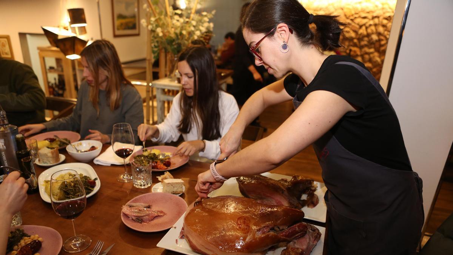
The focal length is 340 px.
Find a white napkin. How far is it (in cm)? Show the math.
Pixel: (112, 157)
Edges: (93, 161), (142, 147)
Span in pixels = √((142 - 93)² + (161 - 147)²) = 51 px
Physical span ≈ 22.5 cm
Depth = focal length · physical span / span in pixels = 340 · 22.5 / 51 = 150.0 cm
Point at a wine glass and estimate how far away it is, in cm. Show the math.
Pixel: (69, 204)
Edges: (63, 170), (77, 252)
Span in pixels = √((77 - 63)² + (252 - 170)²) = 83 px
Physical span ≈ 23.2 cm
Depth = focal length · physical span / span in pixels = 340 · 23.2 / 83 = 95.0 cm
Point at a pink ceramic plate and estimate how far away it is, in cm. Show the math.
Pixel: (160, 204)
Edges: (123, 222), (186, 203)
Span in pixels = √((186 - 123)² + (222 - 203)²) = 66 px
Physical span ≈ 21.9 cm
Depth = focal length · physical span / span in pixels = 340 · 21.9 / 66 = 112.8 cm
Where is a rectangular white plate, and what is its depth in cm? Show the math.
Pixel: (185, 249)
Edges: (161, 240), (323, 245)
Span in pixels = √((323 - 161)² + (245 - 240)²) = 162 px
Physical span ≈ 46.0 cm
Depth = focal length · physical span / span in pixels = 340 · 46.0 / 162 = 96.5 cm
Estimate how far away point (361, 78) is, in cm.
84.8
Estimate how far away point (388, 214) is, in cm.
99.0
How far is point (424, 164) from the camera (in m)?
1.893
